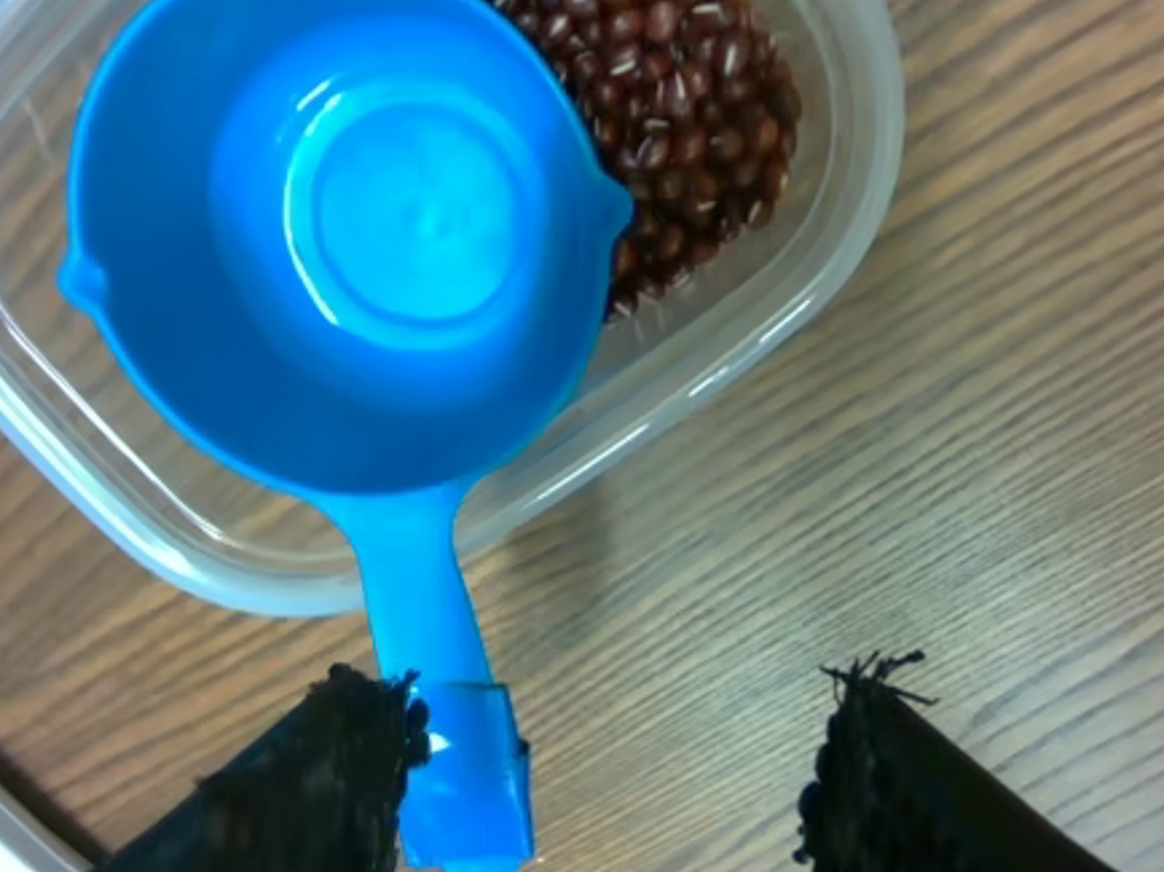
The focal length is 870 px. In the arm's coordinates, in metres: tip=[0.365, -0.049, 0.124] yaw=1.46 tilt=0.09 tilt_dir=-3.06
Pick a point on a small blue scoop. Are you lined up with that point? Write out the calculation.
Small blue scoop: at (352, 213)
Going straight down, the gripper lands at: (635, 364)
Offset right in the picture: about -0.057 m
Offset up in the picture: about 0.041 m
Picture right, in the arm's axes = (cos(yaw), sin(yaw)) = (cos(1.46), sin(1.46)) = (0.111, 0.994)
Picture up, in the arm's axes = (-sin(yaw), cos(yaw)) = (-0.994, 0.111)
Move = offset right * picture right + offset up * picture up = -0.057 * (0.111, 0.994) + 0.041 * (-0.994, 0.111) = (-0.047, -0.052) m
New position = tip + move = (0.365, -0.049) + (-0.047, -0.052) = (0.318, -0.101) m
Length of the move = sqrt((-0.047)^2 + (-0.052)^2) = 0.070 m
Lined up (within 0.02 m)? 0.070 >= 0.02, so no
